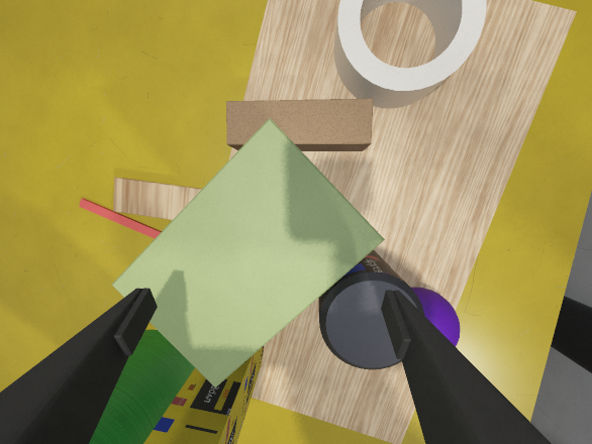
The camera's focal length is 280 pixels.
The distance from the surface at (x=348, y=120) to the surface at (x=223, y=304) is 18.2cm.
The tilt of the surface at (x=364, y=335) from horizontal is 0 deg.
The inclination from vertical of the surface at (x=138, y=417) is 2 deg.
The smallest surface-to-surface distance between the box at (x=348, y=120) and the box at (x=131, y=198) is 4.7cm.
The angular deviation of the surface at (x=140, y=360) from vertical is 2 deg.
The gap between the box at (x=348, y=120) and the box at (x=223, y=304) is 1.0cm.
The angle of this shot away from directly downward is 7 deg.
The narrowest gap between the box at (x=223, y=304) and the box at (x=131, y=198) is 1.7cm.
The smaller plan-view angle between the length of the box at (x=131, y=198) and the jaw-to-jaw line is 8 deg.
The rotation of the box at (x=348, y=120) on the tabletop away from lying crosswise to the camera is 1 deg.
